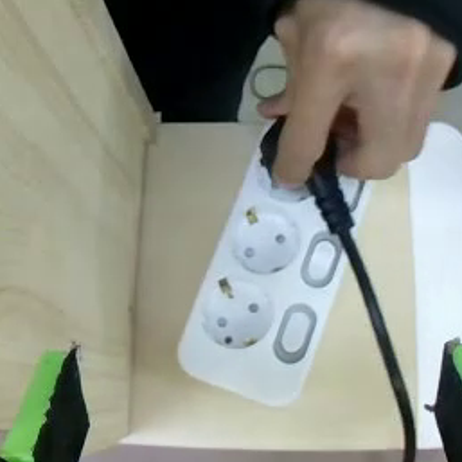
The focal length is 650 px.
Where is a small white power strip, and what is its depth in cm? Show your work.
Pixel: (252, 335)
Endpoints: (213, 258), (332, 304)
Span in pixels = √((332 − 213)² + (304 − 258)²) = 128 px
True span ≈ 6.9 cm
Depth = focal length × true span / span in pixels = 650 × 6.9 / 128 = 35.0 cm
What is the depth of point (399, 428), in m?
0.34
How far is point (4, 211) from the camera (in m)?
0.19
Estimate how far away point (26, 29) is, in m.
0.20
